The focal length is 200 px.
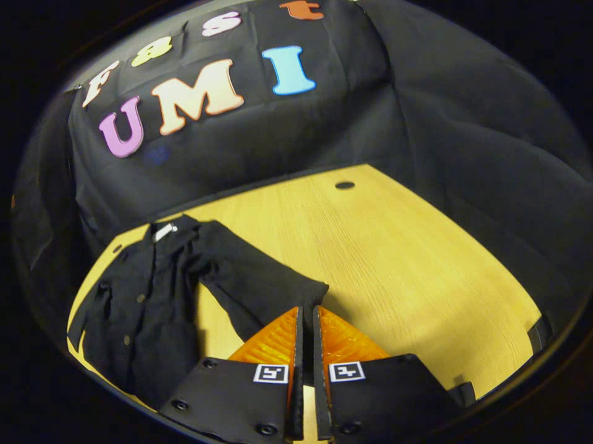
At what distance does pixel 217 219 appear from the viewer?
0.541 metres

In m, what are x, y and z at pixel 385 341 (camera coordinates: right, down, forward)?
(0.098, 0.146, 0.169)

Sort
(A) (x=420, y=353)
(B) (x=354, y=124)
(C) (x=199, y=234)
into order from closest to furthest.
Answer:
1. (A) (x=420, y=353)
2. (C) (x=199, y=234)
3. (B) (x=354, y=124)

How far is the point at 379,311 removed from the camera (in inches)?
8.10

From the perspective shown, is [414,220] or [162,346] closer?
[162,346]

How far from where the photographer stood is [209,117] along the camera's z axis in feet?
2.124

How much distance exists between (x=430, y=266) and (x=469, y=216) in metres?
0.583

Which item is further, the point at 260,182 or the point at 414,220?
the point at 260,182

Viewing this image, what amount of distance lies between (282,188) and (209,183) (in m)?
0.377

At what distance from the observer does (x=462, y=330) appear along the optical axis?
5.66 inches

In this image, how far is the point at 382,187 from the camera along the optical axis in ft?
1.640

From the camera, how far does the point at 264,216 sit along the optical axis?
489 mm

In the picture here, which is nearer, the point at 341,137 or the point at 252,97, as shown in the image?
the point at 252,97

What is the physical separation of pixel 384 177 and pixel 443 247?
0.353m

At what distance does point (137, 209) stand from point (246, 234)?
787 millimetres

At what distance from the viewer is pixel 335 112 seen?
698 mm

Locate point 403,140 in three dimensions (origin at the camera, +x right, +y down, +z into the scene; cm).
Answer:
(48.2, -44.2, 77.7)

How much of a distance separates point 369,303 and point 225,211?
489mm

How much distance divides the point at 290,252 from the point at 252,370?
0.284 meters

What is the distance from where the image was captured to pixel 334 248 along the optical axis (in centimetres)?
32.7

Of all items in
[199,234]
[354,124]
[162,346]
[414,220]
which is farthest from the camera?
[354,124]

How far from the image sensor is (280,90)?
0.625 m

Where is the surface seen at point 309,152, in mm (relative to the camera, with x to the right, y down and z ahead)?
(52, -325, 791)
